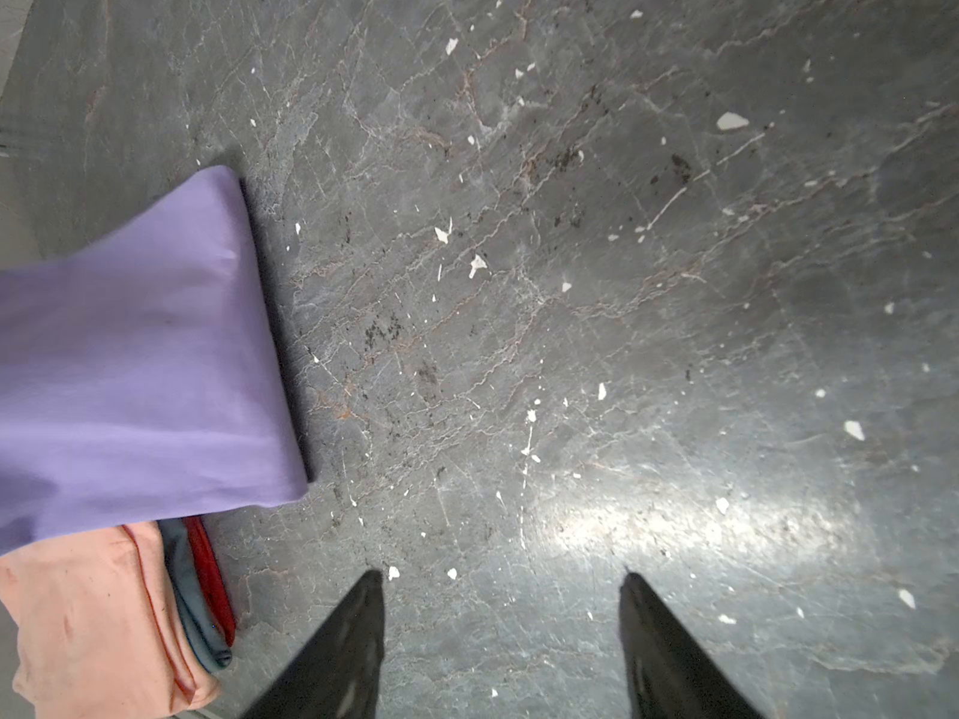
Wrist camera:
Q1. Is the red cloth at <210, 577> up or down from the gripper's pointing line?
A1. The gripper should go down.

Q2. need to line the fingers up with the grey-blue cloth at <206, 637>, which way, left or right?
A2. It's left for the grey-blue cloth at <206, 637>.

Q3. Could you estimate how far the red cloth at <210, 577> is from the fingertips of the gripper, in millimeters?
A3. About 436 millimetres from the red cloth at <210, 577>.

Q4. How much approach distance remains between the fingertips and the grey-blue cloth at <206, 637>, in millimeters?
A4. Around 165 millimetres to go.

